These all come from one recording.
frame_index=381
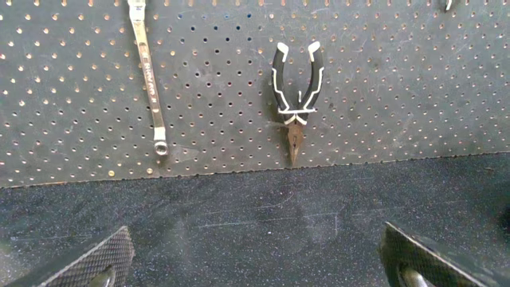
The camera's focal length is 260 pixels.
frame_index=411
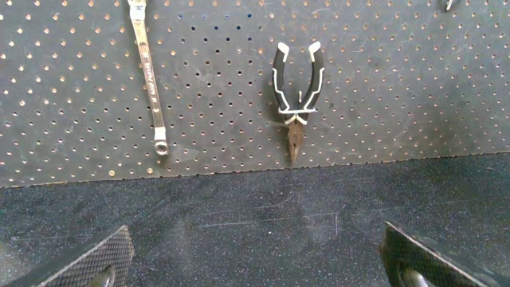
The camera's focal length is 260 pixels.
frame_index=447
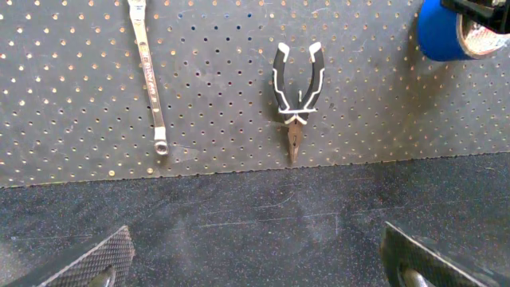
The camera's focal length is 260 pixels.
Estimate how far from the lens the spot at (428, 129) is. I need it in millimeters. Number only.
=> 390
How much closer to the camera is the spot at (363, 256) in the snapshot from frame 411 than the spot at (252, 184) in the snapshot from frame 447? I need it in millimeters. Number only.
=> 97
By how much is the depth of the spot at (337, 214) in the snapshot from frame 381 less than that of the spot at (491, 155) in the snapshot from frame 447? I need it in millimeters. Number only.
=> 114
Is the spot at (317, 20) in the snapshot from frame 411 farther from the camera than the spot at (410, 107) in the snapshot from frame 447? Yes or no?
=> No
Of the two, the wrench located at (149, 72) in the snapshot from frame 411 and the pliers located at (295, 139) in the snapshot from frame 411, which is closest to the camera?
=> wrench
